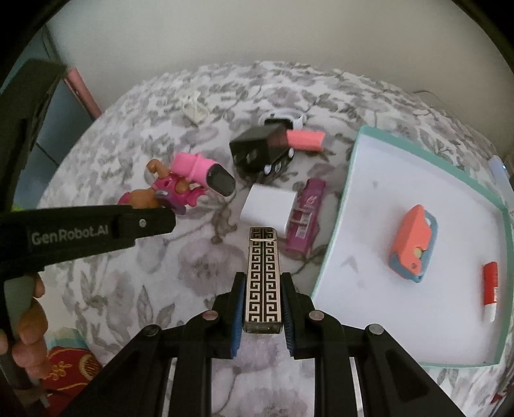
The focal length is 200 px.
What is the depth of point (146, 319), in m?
0.170
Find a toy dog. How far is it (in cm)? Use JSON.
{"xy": [167, 189], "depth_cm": 13.2}
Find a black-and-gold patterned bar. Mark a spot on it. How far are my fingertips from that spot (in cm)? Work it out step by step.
Where the fingertips would meet: at (262, 280), depth ≈ 12.9 cm
Black-and-gold patterned bar: at (263, 253), depth ≈ 12.5 cm
Forward = object depth − fingertip depth = 12.5 − 12.9 = -0.4 cm
Right of the fingertips ≈ 0.1 cm
Down from the fingertips ≈ -1.9 cm
Straight-line distance = √(forward² + right² + down²) = √((-0.4)² + 0.1² + (-1.9)²) = 1.9 cm
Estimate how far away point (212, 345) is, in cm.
6.4
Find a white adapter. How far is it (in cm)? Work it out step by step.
Location: (269, 208)
Opposite edges: (244, 202), (290, 214)
Apparent size = √((290 − 244)² + (214 − 202)²) = 48 px
True size ≈ 4.2 cm
Distance from the camera = focal length × true size / apparent size = 200 × 4.2 / 48 = 17.5 cm
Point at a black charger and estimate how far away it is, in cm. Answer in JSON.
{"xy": [257, 150], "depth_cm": 16.2}
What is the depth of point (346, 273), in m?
0.162
